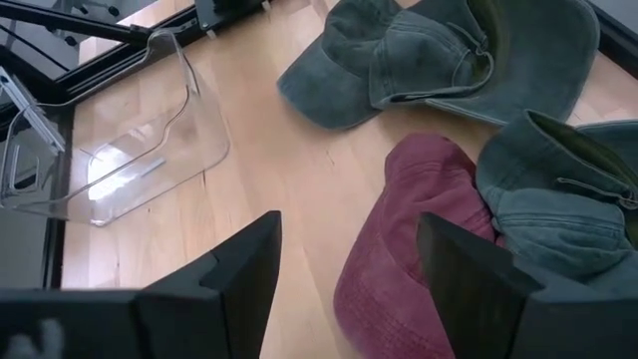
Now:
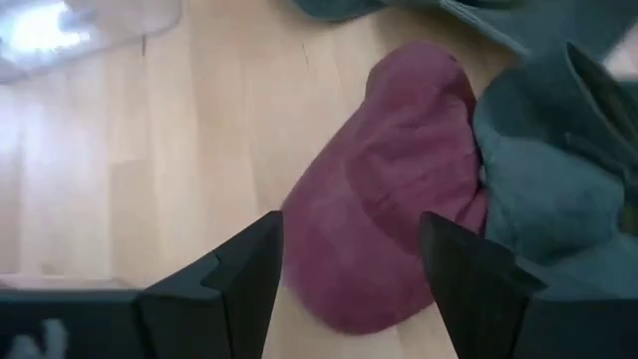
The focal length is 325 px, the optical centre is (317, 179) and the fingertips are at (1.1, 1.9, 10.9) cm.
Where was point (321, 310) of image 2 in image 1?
out of view
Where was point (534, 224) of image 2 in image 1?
[550, 257]
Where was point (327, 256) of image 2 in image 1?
[384, 320]
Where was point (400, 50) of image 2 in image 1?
[404, 141]
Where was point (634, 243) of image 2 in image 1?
out of view
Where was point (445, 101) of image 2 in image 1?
[449, 172]
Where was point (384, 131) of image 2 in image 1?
[407, 205]
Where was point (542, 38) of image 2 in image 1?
[509, 111]
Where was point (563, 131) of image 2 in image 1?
[555, 177]
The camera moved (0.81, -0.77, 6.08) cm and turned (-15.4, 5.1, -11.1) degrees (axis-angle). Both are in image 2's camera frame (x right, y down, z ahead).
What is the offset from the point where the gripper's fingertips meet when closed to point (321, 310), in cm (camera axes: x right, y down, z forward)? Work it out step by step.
Same point in image 1: out of view, so can't triangulate
Estimated depth: about 22.0 cm
Right of the camera = (x - centre x) * depth / focal length = (321 - 317) * 22.0 / 325 = 0.3 cm
Down from the camera = (y - centre y) * depth / focal length = (310 - 179) * 22.0 / 325 = 8.9 cm
Offset = (right, down, depth) - fingertips = (0.3, 8.9, 22.0) - (1.1, 1.9, 10.9) = (-0.8, 7.0, 11.1) cm
Between the fingers? no
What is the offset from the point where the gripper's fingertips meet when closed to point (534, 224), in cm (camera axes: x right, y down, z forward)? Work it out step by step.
Same point in image 1: (550, 257)
Lens distortion: small
Corrected for the turn = (550, 257) rotated by (15.4, -5.1, 11.1) degrees = (491, 203)
Shift in x = 491 - 534 = -43 px
Pixels from centre = 491 - 317 = 174 px
Depth = (focal length * move right - pixels from centre * move ahead) / shift = (325 * 0.81 - 174 * 6.08) / (-43) = (263.25 - 1057.92) / (-43) = -794.67 / (-43) = 18.5 cm
Right of the camera: about 12.5 cm
Down from the camera: about 2.6 cm
Offset = (right, down, depth) - fingertips = (12.5, 2.6, 18.5) - (1.1, 1.9, 10.9) = (11.4, 0.7, 7.6) cm
Between the fingers? no
